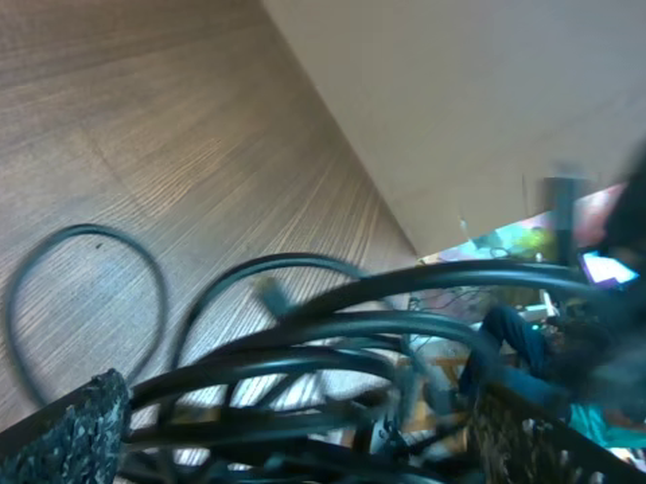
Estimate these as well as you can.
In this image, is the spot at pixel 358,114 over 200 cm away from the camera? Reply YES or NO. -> NO
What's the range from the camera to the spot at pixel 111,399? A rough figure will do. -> 8 cm
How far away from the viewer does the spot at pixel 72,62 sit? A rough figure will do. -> 38 cm
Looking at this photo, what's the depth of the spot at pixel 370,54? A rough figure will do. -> 72 cm
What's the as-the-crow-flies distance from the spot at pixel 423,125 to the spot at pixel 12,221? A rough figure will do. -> 63 cm
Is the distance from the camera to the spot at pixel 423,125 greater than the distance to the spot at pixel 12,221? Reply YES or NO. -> YES
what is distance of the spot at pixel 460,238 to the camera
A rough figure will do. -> 85 cm
